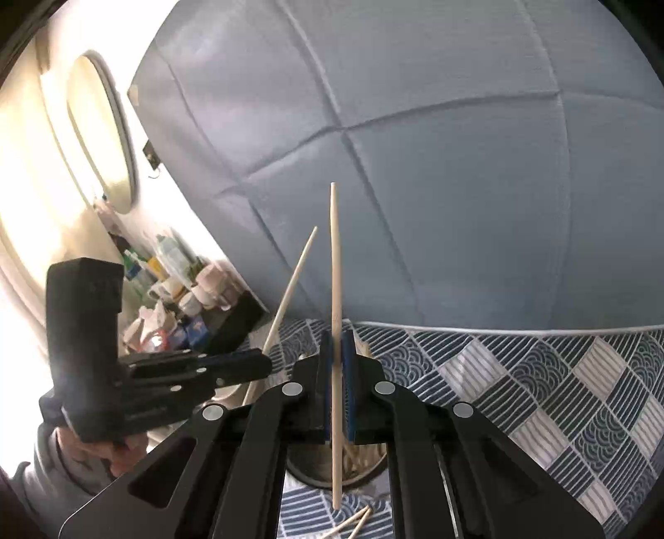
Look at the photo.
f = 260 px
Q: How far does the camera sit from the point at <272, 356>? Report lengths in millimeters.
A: Roughly 489 mm from the viewpoint.
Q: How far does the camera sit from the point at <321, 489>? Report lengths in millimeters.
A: Roughly 135 mm from the viewpoint.
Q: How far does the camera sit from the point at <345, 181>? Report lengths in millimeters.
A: Roughly 263 mm from the viewpoint.
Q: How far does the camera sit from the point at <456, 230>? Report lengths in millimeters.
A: Roughly 241 mm from the viewpoint.
